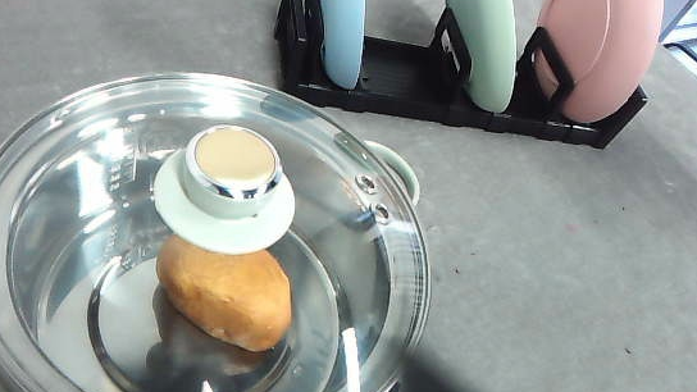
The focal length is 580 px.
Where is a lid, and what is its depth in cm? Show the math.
Location: (67, 227)
Edge pixels: (164, 374), (249, 84)
Apparent size = √((249 − 164)² + (374 − 84)²) = 302 px
Physical size ≈ 19.6 cm
Depth = focal length × physical size / apparent size = 580 × 19.6 / 302 = 37.6 cm
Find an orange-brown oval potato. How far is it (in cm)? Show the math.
Location: (235, 296)
Edge pixels: (162, 285), (290, 305)
Apparent size = √((290 − 162)² + (305 − 285)²) = 130 px
Physical size ≈ 8.0 cm
Depth = focal length × physical size / apparent size = 580 × 8.0 / 130 = 35.7 cm
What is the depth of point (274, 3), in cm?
72.7
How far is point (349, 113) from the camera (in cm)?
63.2
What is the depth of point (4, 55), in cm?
54.9
